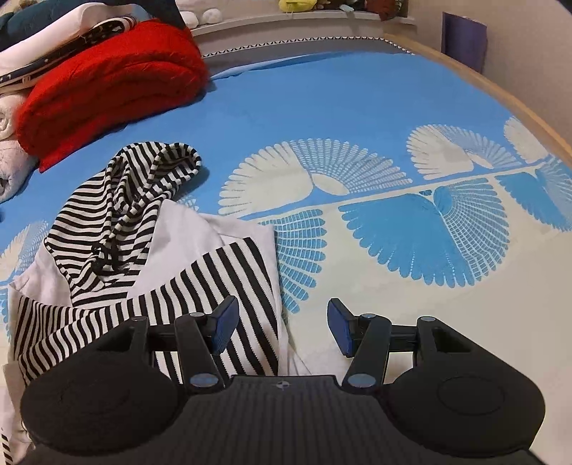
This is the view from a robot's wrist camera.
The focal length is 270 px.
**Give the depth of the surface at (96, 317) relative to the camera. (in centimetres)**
Somewhere near 24.5 centimetres.

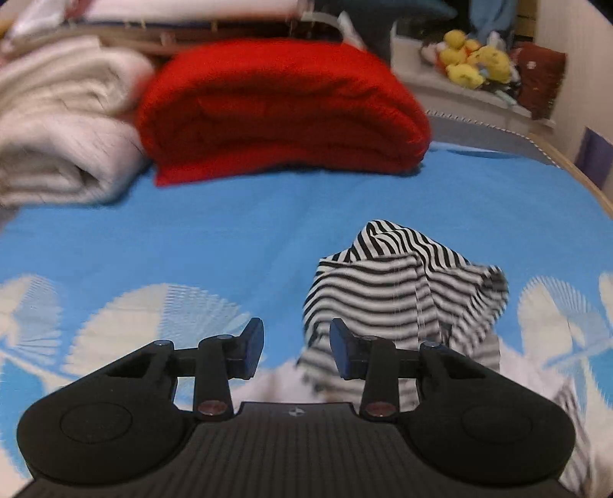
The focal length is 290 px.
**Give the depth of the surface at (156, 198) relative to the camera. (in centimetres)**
Somewhere near 48.7 centimetres.

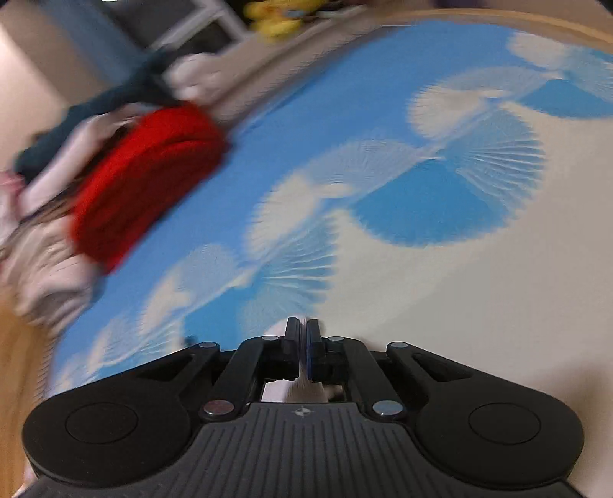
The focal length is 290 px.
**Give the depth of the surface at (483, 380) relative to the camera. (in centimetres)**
Somewhere near 6.0 centimetres.

